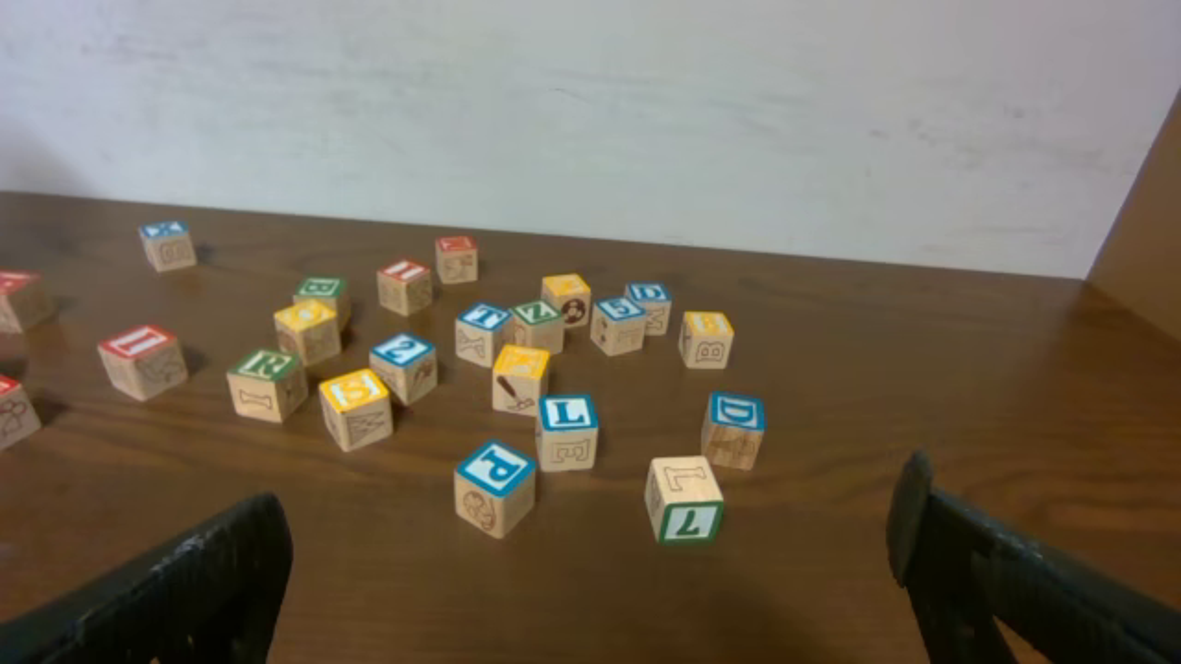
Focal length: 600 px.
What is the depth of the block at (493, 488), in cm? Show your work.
True size ≈ 4.0 cm
Opposite edges: (473, 522), (517, 452)
Size in pixels = sqrt((517 - 473)^2 + (522 - 452)^2) = 83 px
Depth = focal length * true size / size in pixels = 600 * 4.0 / 83 = 28.9 cm
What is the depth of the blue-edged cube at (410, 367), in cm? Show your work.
True size ≈ 4.1 cm
Opposite edges: (387, 339), (430, 390)
Size in pixels = sqrt((430 - 387)^2 + (390 - 339)^2) = 67 px
Depth = focal length * true size / size in pixels = 600 * 4.1 / 67 = 36.7 cm
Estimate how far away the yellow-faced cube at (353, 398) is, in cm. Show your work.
True size ≈ 4.1 cm
Opposite edges: (346, 374), (368, 442)
Size in pixels = sqrt((368 - 346)^2 + (442 - 374)^2) = 71 px
Depth = focal length * true size / size in pixels = 600 * 4.1 / 71 = 34.6 cm
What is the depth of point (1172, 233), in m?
0.55
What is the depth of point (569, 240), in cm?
61.5
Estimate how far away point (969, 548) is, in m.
0.08
